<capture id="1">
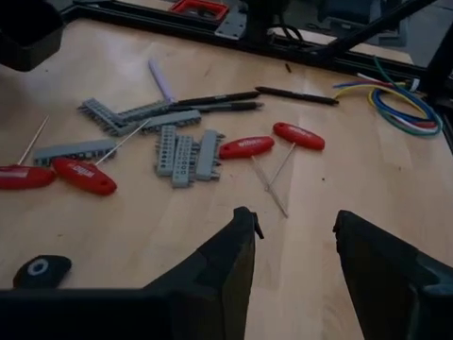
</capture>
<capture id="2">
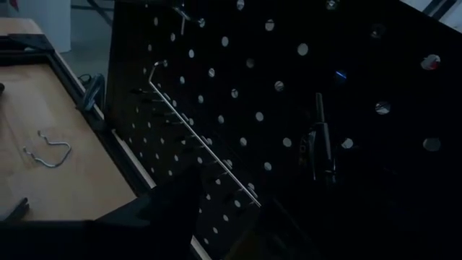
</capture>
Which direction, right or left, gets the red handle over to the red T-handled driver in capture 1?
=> Left
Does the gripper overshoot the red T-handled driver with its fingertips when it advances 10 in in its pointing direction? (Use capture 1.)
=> Yes
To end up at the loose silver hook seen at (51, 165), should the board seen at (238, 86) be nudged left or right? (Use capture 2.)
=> Left
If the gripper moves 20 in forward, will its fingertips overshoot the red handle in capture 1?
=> Yes
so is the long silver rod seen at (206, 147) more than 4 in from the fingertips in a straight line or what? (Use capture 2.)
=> Yes
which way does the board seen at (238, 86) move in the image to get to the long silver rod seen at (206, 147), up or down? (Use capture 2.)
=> Down
